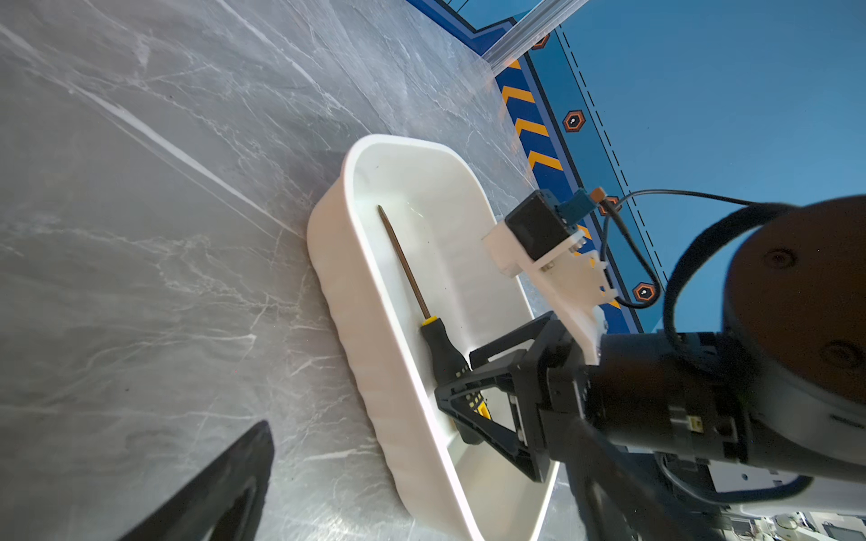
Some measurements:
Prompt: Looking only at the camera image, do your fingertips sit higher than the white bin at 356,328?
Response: No.

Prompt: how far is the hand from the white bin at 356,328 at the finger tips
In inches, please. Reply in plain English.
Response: Measured from the fingertips, the white bin at 356,328 is 3.4 in away.

